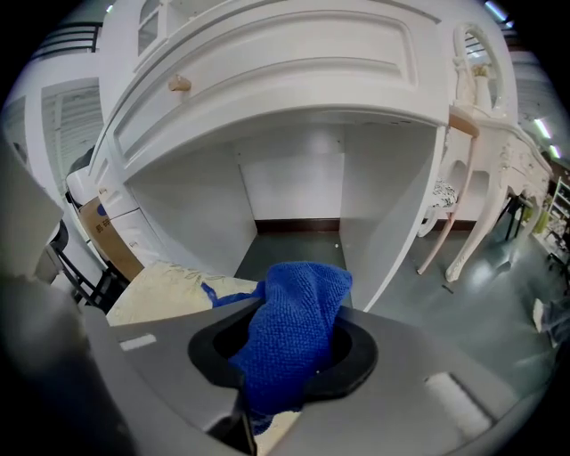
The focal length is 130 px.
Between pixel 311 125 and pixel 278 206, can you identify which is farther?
pixel 278 206

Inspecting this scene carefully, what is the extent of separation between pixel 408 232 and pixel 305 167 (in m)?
0.627

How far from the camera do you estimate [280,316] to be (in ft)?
0.212

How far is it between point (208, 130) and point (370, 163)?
389 mm

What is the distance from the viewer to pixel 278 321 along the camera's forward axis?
63 millimetres

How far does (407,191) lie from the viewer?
0.576ft

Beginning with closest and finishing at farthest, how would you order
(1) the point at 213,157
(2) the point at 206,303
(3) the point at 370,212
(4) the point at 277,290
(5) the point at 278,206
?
(4) the point at 277,290 < (2) the point at 206,303 < (3) the point at 370,212 < (1) the point at 213,157 < (5) the point at 278,206

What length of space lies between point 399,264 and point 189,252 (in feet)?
2.019

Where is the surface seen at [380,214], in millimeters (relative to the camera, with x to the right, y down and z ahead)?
(232, -43, 284)

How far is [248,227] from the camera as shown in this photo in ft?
2.917

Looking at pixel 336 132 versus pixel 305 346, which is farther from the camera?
pixel 336 132

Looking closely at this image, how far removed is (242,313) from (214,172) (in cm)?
63.9

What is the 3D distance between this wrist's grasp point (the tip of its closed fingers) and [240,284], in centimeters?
7.0

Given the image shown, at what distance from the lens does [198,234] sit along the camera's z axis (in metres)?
0.474

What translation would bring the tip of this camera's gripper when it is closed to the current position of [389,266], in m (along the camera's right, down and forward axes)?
(0.228, 0.020, 0.131)

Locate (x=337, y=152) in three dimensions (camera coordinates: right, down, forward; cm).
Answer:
(26.9, -40.6, 60.8)

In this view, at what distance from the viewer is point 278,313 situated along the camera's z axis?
0.218 feet

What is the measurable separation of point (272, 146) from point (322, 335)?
780 mm

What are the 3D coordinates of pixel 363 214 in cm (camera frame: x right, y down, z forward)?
(26.2, -5.9, 40.7)

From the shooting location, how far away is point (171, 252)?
36.1 cm

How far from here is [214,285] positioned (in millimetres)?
152

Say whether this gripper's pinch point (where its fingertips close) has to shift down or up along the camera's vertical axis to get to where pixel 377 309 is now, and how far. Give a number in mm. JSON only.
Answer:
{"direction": "down", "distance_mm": 277}

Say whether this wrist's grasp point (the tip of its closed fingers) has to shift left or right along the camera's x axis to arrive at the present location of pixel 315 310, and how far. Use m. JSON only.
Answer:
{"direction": "right", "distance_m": 0.024}

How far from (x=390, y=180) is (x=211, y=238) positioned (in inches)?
25.27

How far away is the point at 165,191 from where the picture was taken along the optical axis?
326 millimetres

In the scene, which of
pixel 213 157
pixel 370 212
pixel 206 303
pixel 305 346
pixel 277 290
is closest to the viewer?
pixel 305 346

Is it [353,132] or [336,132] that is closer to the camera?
[353,132]
